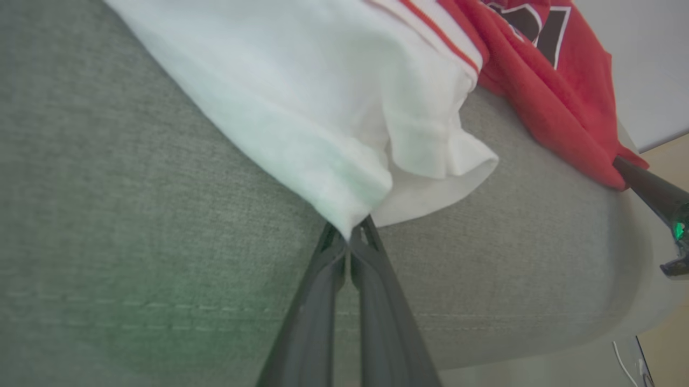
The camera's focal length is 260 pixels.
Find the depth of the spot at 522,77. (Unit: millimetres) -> 143 mm
